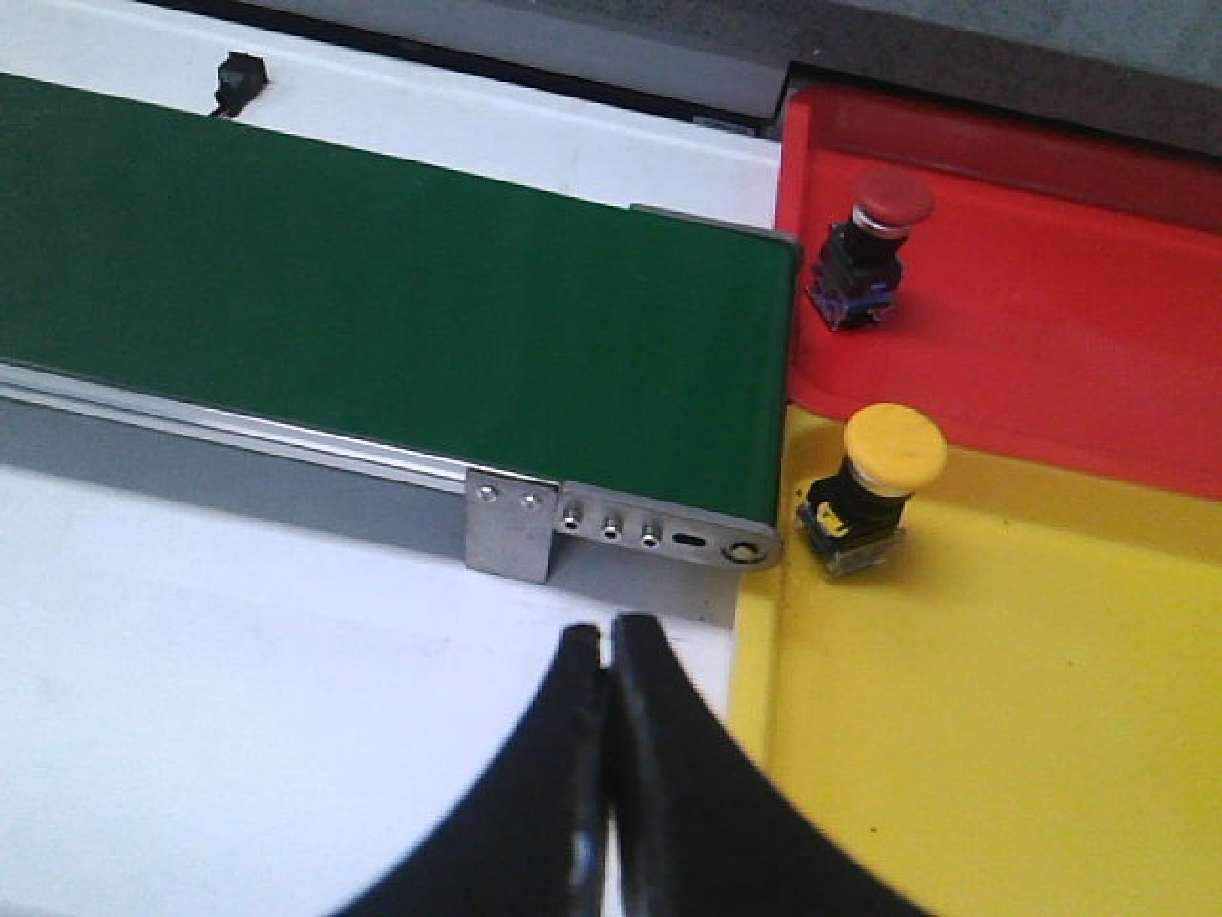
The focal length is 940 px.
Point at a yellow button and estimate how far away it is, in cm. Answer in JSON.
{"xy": [892, 444], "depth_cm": 34.4}
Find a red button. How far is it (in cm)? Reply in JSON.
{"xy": [892, 195], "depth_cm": 42.9}
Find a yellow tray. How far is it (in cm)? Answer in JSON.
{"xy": [986, 707], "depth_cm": 36.7}
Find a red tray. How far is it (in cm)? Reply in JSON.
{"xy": [1054, 325], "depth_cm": 50.2}
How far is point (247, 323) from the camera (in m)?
0.352
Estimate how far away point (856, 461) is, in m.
0.343
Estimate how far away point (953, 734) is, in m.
0.359
